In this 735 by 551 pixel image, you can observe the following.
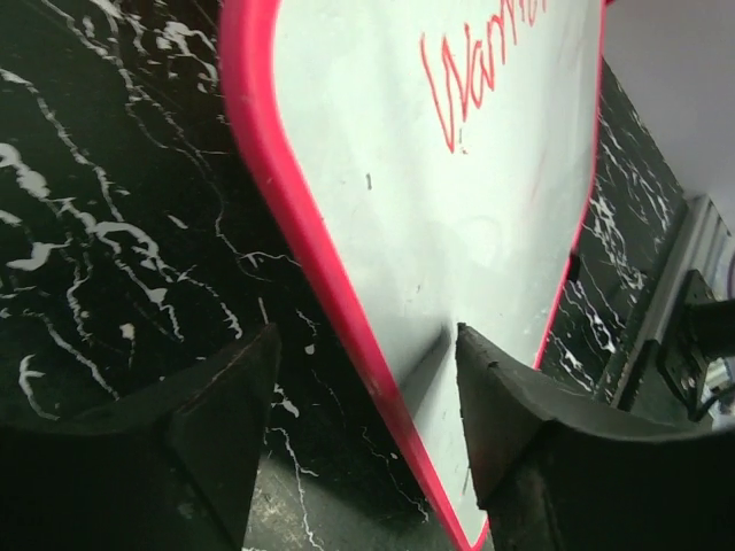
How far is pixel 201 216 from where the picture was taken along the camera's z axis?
23.3cm

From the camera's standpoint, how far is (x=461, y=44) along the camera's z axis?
0.411ft

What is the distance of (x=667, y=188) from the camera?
61.9 cm

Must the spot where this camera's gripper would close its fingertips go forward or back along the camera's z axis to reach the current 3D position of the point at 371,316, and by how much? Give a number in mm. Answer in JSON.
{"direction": "back", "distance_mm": 45}

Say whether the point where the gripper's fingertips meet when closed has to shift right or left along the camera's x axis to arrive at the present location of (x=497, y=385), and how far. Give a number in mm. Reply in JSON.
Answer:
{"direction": "right", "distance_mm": 31}

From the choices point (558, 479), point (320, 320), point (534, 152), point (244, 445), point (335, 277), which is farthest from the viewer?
point (320, 320)

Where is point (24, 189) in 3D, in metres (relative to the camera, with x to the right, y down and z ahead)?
(-0.150, -0.039, 0.192)

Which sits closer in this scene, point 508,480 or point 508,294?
point 508,480

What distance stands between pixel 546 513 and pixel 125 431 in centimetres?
6.7

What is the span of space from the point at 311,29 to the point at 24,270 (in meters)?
0.178

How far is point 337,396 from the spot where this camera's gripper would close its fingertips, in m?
0.109

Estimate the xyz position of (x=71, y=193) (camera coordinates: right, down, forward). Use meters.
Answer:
(-0.136, -0.039, 0.202)

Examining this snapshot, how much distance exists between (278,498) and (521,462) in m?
0.165

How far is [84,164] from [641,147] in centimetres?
65.3

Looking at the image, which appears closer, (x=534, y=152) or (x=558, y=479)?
(x=558, y=479)

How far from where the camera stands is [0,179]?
0.618ft

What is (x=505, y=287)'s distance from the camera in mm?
210

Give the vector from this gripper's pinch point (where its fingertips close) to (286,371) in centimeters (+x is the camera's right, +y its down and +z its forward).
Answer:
(-4.2, 2.9, 8.6)

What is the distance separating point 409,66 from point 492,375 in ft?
0.244

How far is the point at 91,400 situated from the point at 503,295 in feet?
0.606

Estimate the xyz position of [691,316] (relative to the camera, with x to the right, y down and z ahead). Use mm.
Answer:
(362, 41, 497)

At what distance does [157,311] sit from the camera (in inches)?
8.21

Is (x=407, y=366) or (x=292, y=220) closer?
(x=292, y=220)

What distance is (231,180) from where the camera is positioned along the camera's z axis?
0.816 ft

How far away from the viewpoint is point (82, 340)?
0.188 metres

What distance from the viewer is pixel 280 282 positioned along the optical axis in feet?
0.813

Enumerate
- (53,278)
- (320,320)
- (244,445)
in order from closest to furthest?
1. (244,445)
2. (53,278)
3. (320,320)
